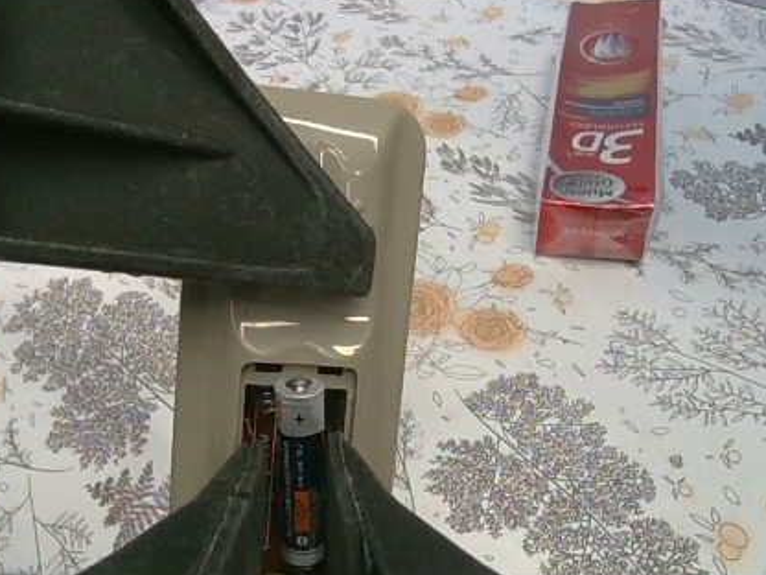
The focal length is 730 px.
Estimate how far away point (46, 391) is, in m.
0.385
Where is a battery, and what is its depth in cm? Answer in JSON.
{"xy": [297, 395], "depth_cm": 13.7}
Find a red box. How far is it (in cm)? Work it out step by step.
Pixel: (601, 166)
Edges: (549, 123), (658, 131)
Size in the image = √((658 - 549)² + (131 - 123)²) = 109 px
Real size ≈ 5.6 cm
Distance = focal length · real size / size in the image = 730 · 5.6 / 109 = 37.5 cm
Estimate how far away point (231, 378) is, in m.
0.145
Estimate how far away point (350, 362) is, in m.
0.147
